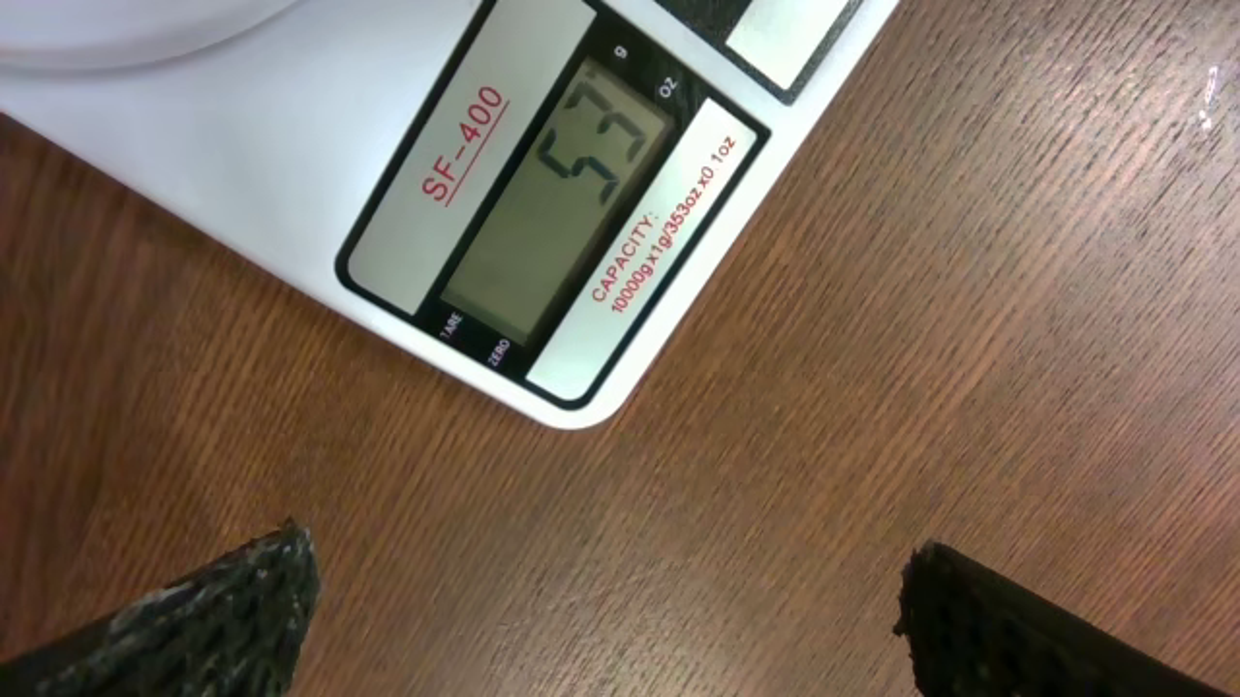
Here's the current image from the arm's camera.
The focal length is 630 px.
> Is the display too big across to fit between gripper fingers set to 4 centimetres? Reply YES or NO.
NO
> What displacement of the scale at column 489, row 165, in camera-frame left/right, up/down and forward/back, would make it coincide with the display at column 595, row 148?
1.9 centimetres right, 0.4 centimetres up, 0.2 centimetres forward
